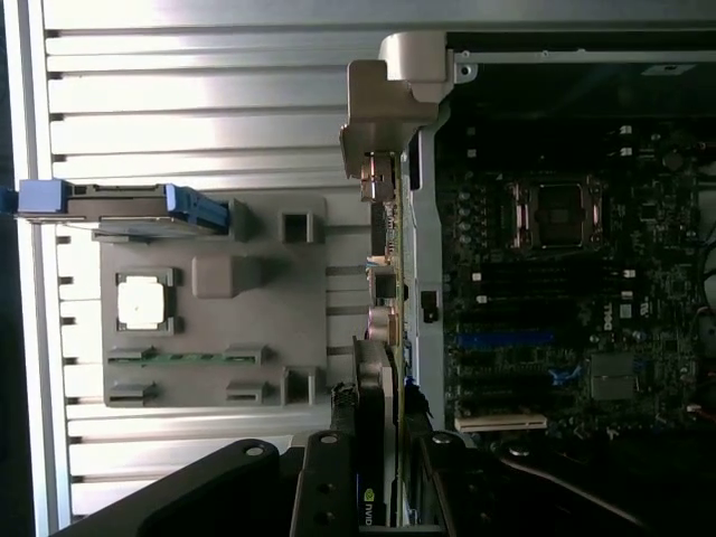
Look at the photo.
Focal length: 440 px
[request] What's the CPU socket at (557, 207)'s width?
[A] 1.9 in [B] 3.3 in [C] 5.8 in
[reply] B
